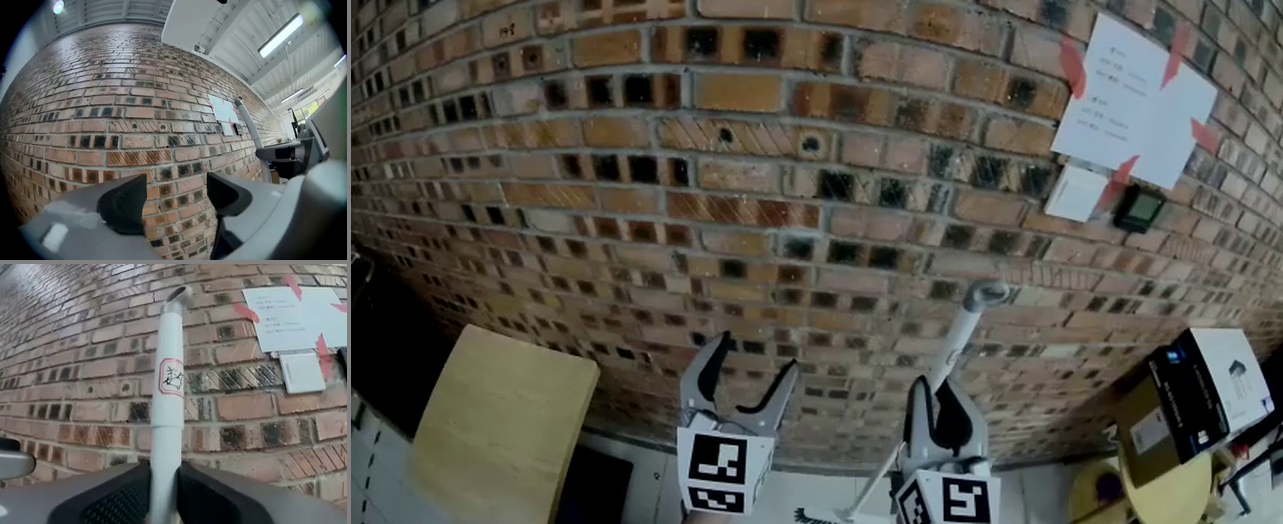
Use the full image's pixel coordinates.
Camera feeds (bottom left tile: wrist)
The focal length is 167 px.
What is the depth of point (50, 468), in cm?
37.9
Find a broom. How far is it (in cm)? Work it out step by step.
Location: (165, 422)
Endpoints: (150, 458), (181, 460)
Size in the image = sqrt((181 - 150)**2 + (460 - 458)**2) = 31 px
Real size ~ 2.0 cm
Distance from the camera = focal length * real size / size in the image = 167 * 2.0 / 31 = 10.8 cm
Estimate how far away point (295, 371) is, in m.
0.304
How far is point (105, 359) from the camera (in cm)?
45.9
